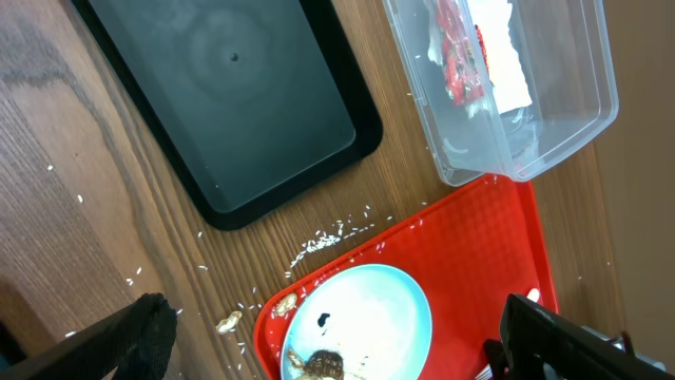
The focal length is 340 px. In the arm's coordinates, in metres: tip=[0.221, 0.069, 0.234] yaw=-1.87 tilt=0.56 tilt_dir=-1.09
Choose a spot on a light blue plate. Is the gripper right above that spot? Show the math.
Light blue plate: at (371, 297)
Going straight down, the gripper lands at: (228, 207)
Gap right in the image ≈ 0.154 m
Gap up in the image ≈ -0.106 m
Image right, in the arm's axes = (cos(yaw), sin(yaw)) = (cos(-1.87), sin(-1.87)) = (-0.295, -0.956)
Image up, in the arm's axes = (-sin(yaw), cos(yaw)) = (0.956, -0.295)
Move = gap right · image right + gap up · image up = 0.154 · (-0.295, -0.956) + (-0.106) · (0.956, -0.295) = (-0.147, -0.116) m
Goal = tip + move = (0.221, 0.069) + (-0.147, -0.116) = (0.074, -0.047) m
Distance to move = √((-0.147)² + (-0.116)²) = 0.187 m
Lined up (within 0.02 m)? 0.187 ≥ 0.02, so no
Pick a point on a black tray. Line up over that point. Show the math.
Black tray: at (239, 75)
Going straight down, the gripper lands at: (228, 207)
Gap right in the image ≈ 0.011 m
Gap up in the image ≈ 0.123 m
Image right, in the arm's axes = (cos(yaw), sin(yaw)) = (cos(-1.87), sin(-1.87)) = (-0.295, -0.956)
Image up, in the arm's axes = (-sin(yaw), cos(yaw)) = (0.956, -0.295)
Move = gap right · image right + gap up · image up = 0.011 · (-0.295, -0.956) + 0.123 · (0.956, -0.295) = (0.114, -0.047) m
Goal = tip + move = (0.221, 0.069) + (0.114, -0.047) = (0.335, 0.022) m
Distance to move = √(0.114² + (-0.047)²) = 0.123 m
Lined up already (within 0.02 m)? 0.123 ≥ 0.02, so no
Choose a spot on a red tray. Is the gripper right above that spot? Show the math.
Red tray: at (467, 247)
Going straight down, the gripper lands at: (228, 207)
Gap right in the image ≈ 0.300 m
Gap up in the image ≈ -0.063 m
Image right, in the arm's axes = (cos(yaw), sin(yaw)) = (cos(-1.87), sin(-1.87)) = (-0.295, -0.956)
Image up, in the arm's axes = (-sin(yaw), cos(yaw)) = (0.956, -0.295)
Move = gap right · image right + gap up · image up = 0.300 · (-0.295, -0.956) + (-0.063) · (0.956, -0.295) = (-0.149, -0.268) m
Goal = tip + move = (0.221, 0.069) + (-0.149, -0.268) = (0.072, -0.199) m
Distance to move = √((-0.149)² + (-0.268)²) = 0.307 m
Lined up (within 0.02 m)? 0.307 ≥ 0.02, so no
